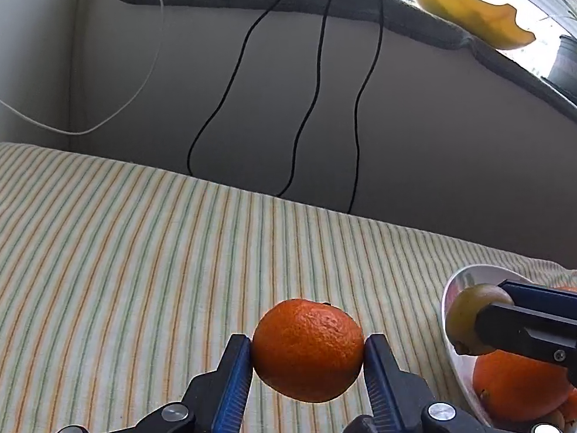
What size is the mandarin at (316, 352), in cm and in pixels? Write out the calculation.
True size ~ 3.7 cm
Edges: (254, 332), (361, 368)
Size in pixels = sqrt((361 - 254)**2 + (368 - 332)**2) = 113 px
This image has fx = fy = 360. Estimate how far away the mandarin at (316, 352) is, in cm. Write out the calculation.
Depth = focal length * true size / size in pixels = 360 * 3.7 / 113 = 11.8 cm
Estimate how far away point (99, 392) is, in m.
0.142
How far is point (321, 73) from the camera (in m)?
0.374
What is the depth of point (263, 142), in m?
0.426
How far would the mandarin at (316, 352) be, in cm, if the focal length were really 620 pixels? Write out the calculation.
Depth = focal length * true size / size in pixels = 620 * 3.7 / 113 = 20.3 cm
